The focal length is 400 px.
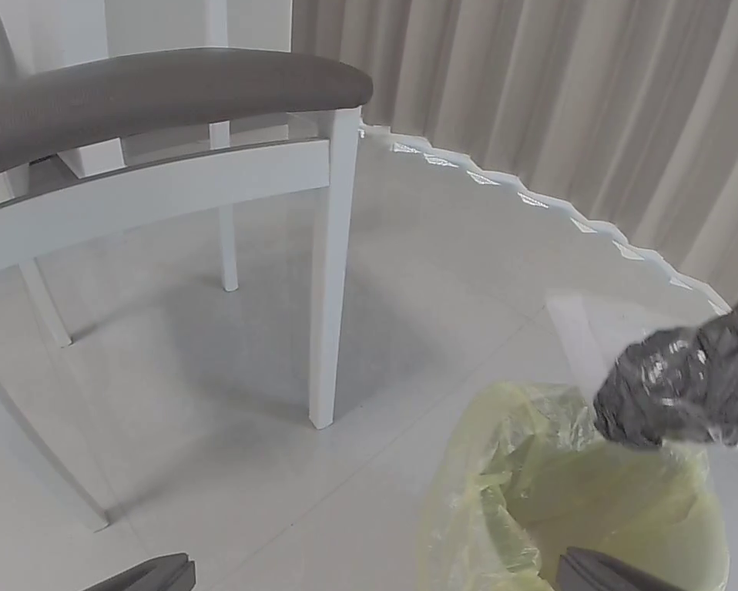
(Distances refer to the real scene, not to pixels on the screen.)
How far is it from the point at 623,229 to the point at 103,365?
150.3 centimetres

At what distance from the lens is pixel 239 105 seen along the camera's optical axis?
9.53 inches

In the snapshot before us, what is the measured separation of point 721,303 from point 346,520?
4.474ft

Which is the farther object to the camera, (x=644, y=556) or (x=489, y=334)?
(x=489, y=334)

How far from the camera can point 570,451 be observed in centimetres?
31.3

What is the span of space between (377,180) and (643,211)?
2.880 feet

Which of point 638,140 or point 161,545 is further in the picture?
point 638,140

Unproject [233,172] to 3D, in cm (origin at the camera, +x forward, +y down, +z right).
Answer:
(28.3, -9.2, -9.9)

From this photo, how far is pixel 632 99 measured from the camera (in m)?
1.067

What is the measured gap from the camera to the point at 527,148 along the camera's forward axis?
1.386 m

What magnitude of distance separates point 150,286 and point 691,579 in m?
0.918

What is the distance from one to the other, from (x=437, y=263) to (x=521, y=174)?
74.5 cm

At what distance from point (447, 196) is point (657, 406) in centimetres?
115.0

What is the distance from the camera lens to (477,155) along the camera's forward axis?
1.523 m

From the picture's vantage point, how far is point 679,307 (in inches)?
39.31

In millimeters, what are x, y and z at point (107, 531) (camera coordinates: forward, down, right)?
(375, 277, -323)

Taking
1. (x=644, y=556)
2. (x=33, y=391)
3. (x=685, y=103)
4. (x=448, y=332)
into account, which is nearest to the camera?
(x=644, y=556)

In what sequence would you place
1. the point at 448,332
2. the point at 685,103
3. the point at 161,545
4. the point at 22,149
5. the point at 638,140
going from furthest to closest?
1. the point at 638,140
2. the point at 685,103
3. the point at 448,332
4. the point at 161,545
5. the point at 22,149

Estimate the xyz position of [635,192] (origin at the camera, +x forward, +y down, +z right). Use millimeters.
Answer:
(1180, -368, 877)

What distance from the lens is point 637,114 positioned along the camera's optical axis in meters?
1.068

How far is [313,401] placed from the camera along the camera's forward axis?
52.5 centimetres

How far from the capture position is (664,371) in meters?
0.231

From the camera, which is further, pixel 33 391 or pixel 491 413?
pixel 33 391
